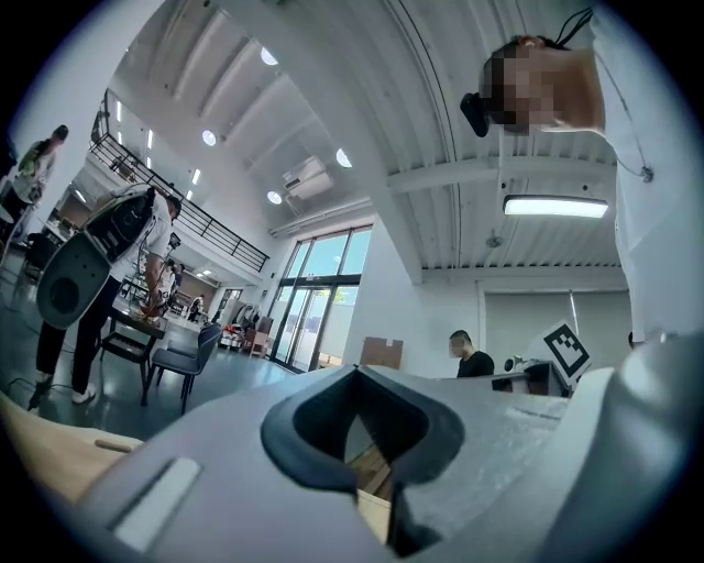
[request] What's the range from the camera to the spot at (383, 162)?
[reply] approx. 134cm
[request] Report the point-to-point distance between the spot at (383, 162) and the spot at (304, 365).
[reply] approx. 428cm
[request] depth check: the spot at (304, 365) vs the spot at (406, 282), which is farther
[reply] the spot at (304, 365)
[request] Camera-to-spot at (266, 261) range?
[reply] approx. 630cm
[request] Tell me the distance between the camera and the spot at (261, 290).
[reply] approx. 556cm
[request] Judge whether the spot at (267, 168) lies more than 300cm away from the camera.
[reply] yes
